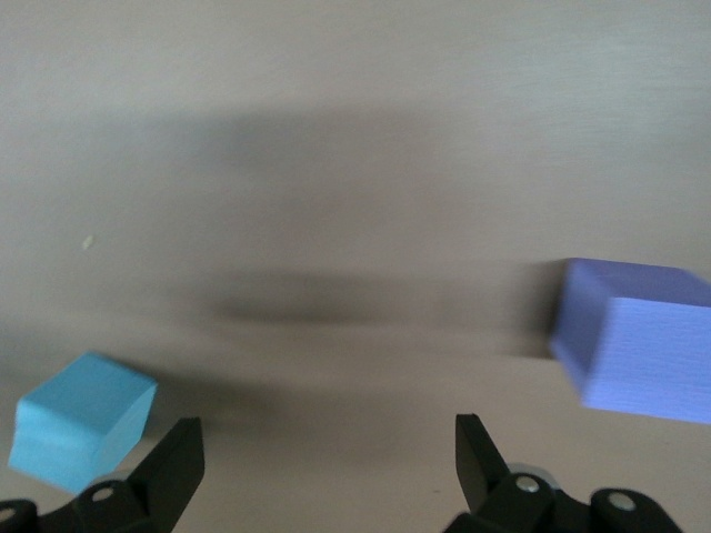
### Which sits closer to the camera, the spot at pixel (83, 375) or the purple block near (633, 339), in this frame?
purple block near (633, 339)

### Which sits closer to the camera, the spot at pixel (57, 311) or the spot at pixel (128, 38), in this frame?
spot at pixel (128, 38)

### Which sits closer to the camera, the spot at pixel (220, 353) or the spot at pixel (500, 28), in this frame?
spot at pixel (500, 28)

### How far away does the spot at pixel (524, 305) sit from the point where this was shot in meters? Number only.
0.262

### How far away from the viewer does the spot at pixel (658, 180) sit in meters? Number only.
0.230

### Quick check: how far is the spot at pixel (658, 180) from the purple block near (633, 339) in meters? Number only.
0.093

